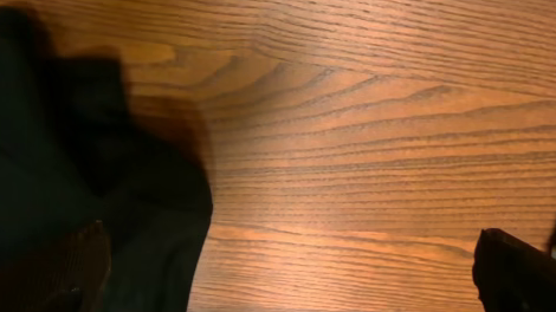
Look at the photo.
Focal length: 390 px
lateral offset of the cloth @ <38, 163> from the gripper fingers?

Left by 0.153 metres.

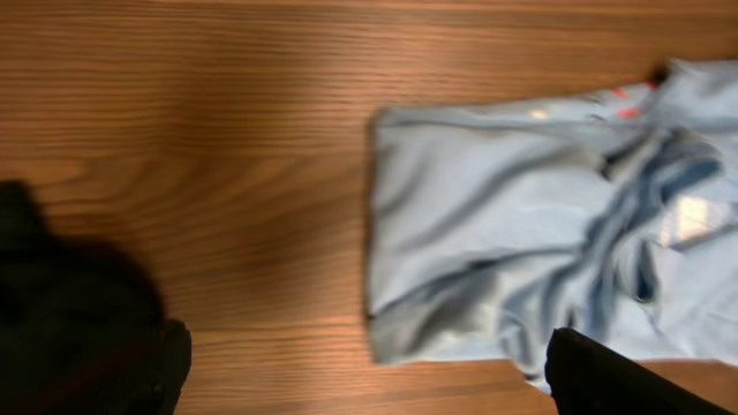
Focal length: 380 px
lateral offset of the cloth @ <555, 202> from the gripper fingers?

Right by 0.139 metres.

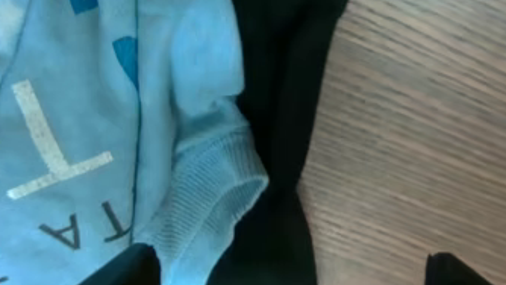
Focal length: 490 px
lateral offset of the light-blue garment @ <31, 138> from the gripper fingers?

Left by 0.076 metres.

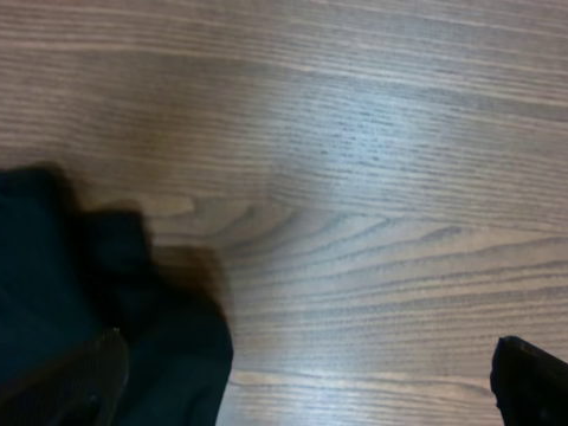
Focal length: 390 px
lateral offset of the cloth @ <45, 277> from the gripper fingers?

Left by 0.155 metres.

